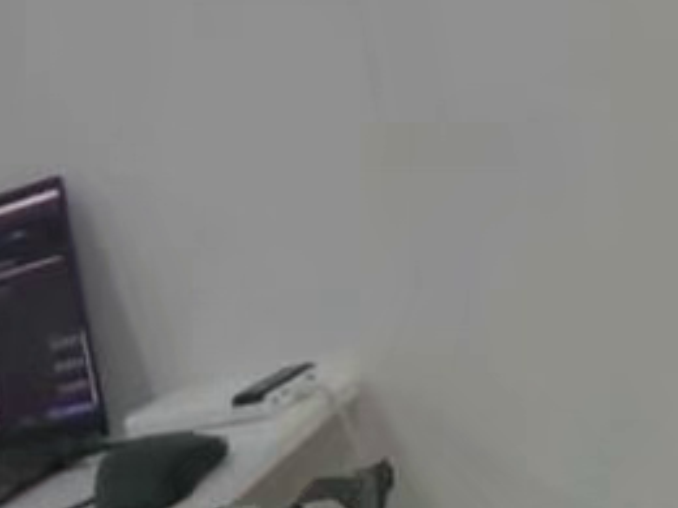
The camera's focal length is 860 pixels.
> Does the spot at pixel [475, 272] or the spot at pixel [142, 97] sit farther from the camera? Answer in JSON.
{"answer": "spot at pixel [142, 97]"}
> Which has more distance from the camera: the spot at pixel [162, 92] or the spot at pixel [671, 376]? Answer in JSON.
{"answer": "spot at pixel [162, 92]"}
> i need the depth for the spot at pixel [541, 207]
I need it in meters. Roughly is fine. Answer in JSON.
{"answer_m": 0.72}
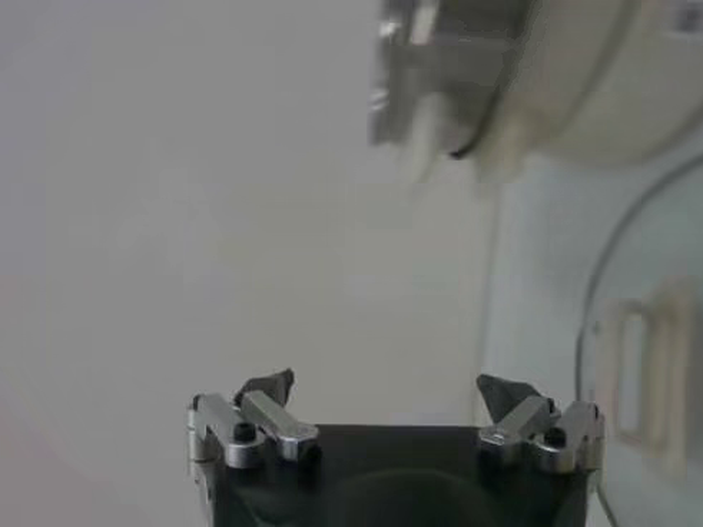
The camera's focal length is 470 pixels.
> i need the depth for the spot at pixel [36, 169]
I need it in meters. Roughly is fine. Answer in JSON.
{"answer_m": 0.68}
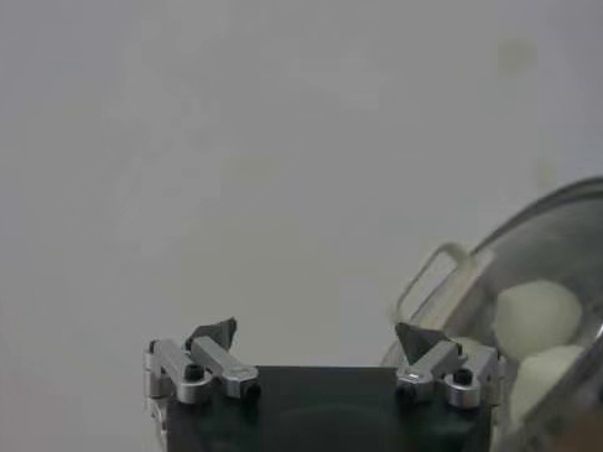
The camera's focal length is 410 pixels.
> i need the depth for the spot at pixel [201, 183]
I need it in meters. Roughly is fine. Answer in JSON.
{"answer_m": 0.68}
